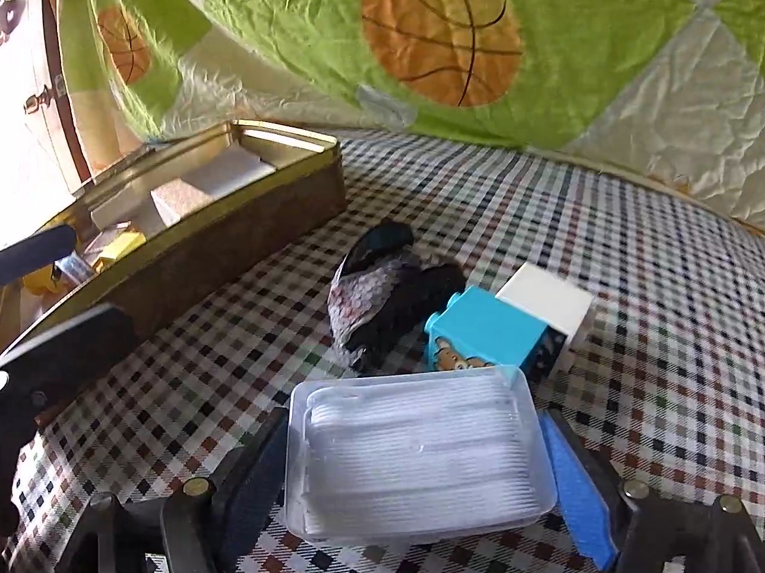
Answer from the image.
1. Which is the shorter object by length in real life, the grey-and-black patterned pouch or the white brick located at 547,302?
The white brick.
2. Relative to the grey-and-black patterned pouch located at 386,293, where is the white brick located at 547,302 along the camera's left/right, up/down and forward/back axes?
6.8 cm to the right, 0.4 cm down and 0.7 cm back.
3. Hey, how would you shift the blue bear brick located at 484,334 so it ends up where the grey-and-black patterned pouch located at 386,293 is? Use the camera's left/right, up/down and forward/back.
3.8 cm to the left, 1.7 cm up and 1.9 cm forward.
